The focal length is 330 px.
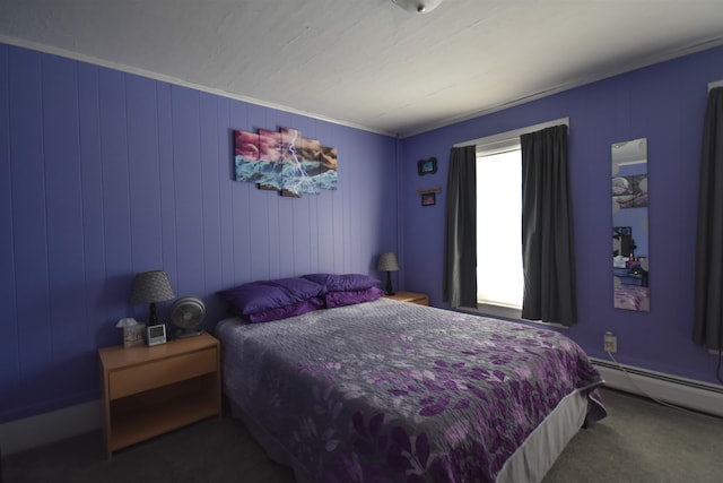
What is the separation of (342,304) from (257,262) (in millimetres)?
881

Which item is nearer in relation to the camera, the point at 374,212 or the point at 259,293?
the point at 259,293

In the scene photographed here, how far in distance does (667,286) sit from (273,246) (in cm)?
318

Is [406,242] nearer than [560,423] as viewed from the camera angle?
No

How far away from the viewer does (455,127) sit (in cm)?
376

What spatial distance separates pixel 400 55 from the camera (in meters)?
2.38

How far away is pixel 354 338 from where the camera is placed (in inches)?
85.2

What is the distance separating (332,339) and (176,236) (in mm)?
1515

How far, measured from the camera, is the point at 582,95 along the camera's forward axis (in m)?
2.82

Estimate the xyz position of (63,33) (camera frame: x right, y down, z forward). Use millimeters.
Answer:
(-1802, -1259, 2018)

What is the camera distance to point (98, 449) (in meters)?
2.03

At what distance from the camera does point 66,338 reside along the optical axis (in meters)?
2.21

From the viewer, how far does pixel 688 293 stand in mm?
2363

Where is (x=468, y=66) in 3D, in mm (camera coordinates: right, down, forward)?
(815, -1336, 2543)

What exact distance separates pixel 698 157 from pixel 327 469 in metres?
3.04

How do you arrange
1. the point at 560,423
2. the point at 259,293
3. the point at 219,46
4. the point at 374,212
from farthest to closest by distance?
the point at 374,212
the point at 259,293
the point at 219,46
the point at 560,423

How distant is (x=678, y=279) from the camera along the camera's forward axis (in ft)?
7.88

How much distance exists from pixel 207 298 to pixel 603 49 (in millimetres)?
3513

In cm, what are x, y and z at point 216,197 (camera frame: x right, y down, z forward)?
(-123, -37, 283)

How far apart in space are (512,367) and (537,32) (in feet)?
6.68

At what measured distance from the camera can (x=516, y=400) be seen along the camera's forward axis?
5.00 feet

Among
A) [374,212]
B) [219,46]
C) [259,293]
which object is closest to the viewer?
[219,46]

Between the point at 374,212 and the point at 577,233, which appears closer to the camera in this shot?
the point at 577,233
